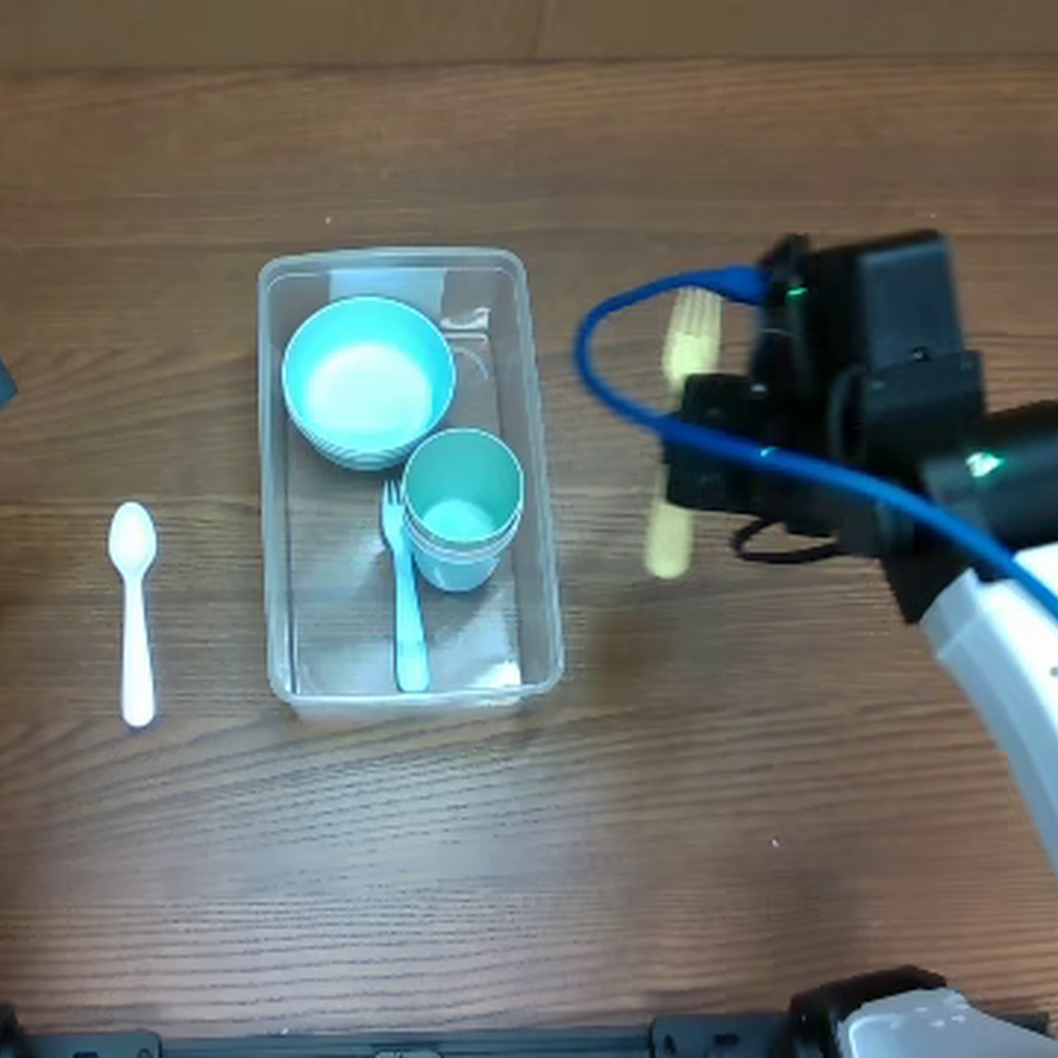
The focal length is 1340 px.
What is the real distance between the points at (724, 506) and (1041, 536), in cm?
19.6
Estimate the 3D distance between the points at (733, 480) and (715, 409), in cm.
3.5
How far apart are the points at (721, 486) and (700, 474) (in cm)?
1.3
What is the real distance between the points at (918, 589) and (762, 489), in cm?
13.7
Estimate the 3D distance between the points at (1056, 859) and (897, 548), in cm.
11.9
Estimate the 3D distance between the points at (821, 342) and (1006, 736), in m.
0.173
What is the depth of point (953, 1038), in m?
0.599
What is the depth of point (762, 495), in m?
0.625
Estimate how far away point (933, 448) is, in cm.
48.5
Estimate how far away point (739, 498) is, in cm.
65.4
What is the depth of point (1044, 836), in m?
0.465
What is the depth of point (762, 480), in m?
0.618
